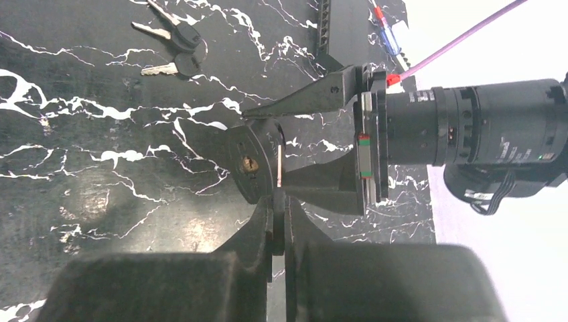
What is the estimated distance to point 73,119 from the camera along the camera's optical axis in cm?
20.1

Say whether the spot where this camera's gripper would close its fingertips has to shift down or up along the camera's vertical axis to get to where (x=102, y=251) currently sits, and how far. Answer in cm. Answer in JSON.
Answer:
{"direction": "down", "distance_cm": 4.4}

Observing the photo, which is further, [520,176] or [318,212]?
[318,212]

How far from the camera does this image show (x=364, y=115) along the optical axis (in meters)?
0.192

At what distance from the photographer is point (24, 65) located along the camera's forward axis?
18.7 cm

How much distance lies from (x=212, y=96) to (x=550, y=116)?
259 millimetres

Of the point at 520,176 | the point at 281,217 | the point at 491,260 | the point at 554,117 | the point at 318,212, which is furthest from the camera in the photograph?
the point at 491,260

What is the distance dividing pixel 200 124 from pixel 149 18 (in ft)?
0.327

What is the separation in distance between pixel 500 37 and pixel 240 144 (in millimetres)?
628

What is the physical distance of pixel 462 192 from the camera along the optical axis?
0.254 m

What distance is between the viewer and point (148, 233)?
22.5 centimetres

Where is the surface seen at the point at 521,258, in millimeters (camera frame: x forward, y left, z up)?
(528, -436, -174)

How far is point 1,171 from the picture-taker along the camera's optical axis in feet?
0.568

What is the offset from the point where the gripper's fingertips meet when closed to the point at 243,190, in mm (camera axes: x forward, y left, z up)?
(61, 22, -1)

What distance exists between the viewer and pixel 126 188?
8.63 inches

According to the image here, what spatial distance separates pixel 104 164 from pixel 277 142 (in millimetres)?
128

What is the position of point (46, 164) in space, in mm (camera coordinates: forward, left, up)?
(188, 156, 0)

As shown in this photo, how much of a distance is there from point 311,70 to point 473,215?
0.459 meters

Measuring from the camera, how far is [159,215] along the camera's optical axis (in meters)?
0.233

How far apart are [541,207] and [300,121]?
0.478m

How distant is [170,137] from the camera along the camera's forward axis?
0.248 meters

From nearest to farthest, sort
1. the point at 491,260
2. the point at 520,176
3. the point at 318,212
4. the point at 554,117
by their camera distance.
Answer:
the point at 554,117 → the point at 520,176 → the point at 318,212 → the point at 491,260

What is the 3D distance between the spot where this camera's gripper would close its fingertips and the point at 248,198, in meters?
0.067

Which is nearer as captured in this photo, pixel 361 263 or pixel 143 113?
pixel 361 263

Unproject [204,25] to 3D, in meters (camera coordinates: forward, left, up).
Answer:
(0.288, 0.080, 0.138)

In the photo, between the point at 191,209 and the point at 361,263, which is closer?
the point at 361,263

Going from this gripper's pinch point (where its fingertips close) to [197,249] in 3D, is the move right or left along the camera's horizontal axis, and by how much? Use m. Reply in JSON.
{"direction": "left", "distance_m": 0.067}
